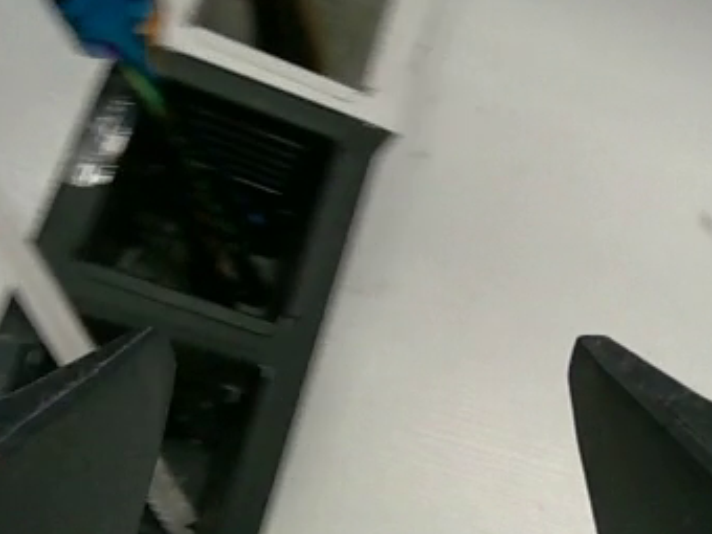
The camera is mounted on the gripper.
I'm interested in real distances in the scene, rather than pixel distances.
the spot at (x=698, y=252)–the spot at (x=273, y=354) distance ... 325 mm
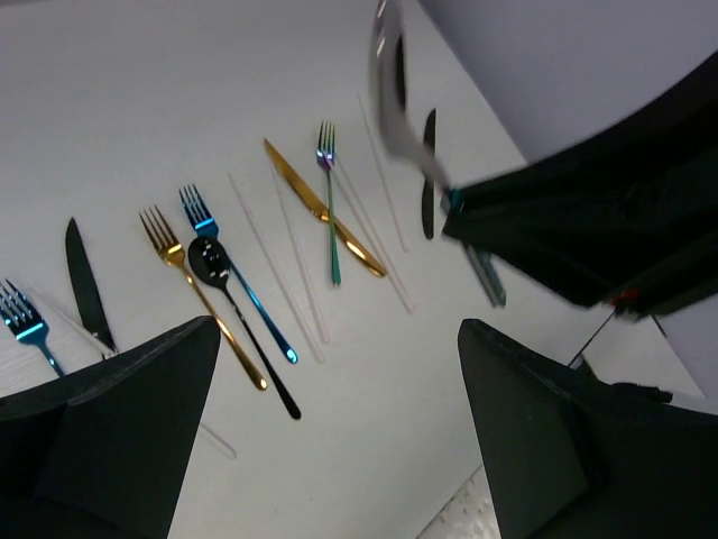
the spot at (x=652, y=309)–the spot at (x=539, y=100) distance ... 604 mm
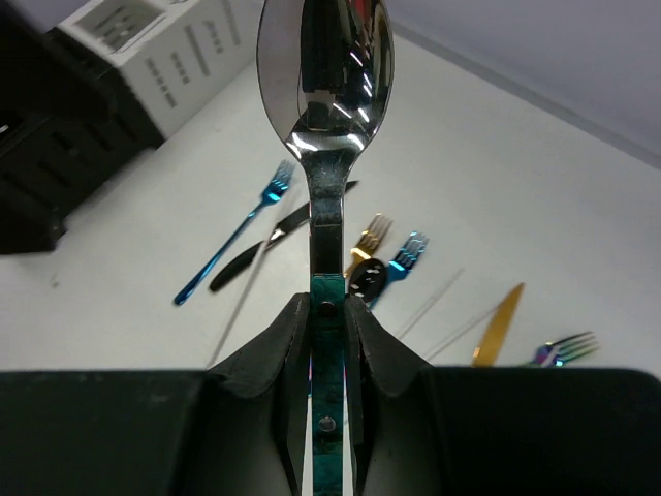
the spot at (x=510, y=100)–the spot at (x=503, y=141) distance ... 68 mm
